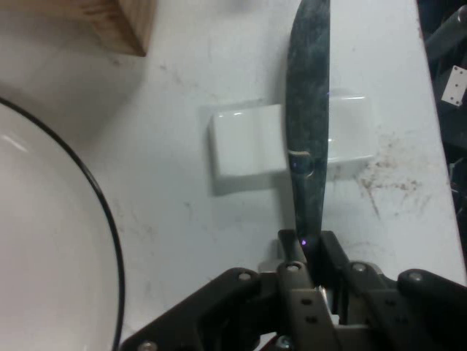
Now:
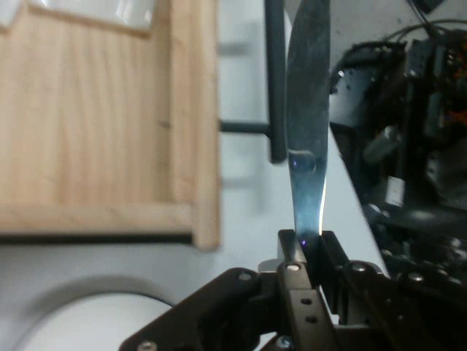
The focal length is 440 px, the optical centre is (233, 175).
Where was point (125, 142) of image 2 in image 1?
out of view
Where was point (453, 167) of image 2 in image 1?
out of view
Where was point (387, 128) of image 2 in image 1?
[458, 8]
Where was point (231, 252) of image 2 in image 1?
[175, 72]
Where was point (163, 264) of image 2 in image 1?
[53, 72]
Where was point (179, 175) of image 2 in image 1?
out of view
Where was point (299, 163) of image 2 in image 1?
moved
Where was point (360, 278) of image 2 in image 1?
on the gripper
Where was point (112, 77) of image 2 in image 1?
out of view
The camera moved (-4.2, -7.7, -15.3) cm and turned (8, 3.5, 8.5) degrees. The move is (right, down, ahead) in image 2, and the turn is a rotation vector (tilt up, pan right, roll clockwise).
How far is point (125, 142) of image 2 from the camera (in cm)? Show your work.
In image 1: out of view, so can't triangulate
Estimated depth ≈ 37.0 cm
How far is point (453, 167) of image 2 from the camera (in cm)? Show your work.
In image 1: out of view, so can't triangulate
Estimated depth ≈ 64.0 cm
